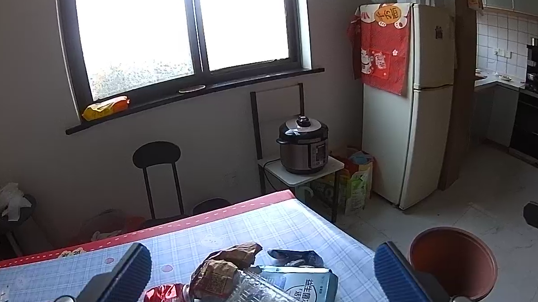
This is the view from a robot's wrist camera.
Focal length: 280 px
Turn the image a quarter turn counterclockwise. Which of the pale blue packet at (313,295) or the black chair at (157,154) would then be further left?
A. the black chair B. the pale blue packet
Answer: A. the black chair
Which edge of the image, right or left, should be trimmed inward to remove the red wrapper at (157,299) while keeping the pale blue packet at (313,295)?
A. left B. right
Answer: A. left
Split the photo with one vertical cut so the rice cooker at (303,146) and the red wrapper at (157,299) land in different parts: is the red wrapper at (157,299) in the left or right part?
A. right B. left
Answer: B. left
Approaching the rice cooker at (303,146) to sweep it apart from the black chair at (157,154): come at it from the left or right, in camera terms?
A. right B. left
Answer: B. left
To swap the places of the pale blue packet at (313,295) and the black chair at (157,154), which way in the image must the black chair at (157,154) move, left or right?
A. right B. left
Answer: A. right
Suppose the robot wants the fridge at (408,104) dead centre in its view. Should it rotate the camera right or left?
A. left B. right
Answer: B. right
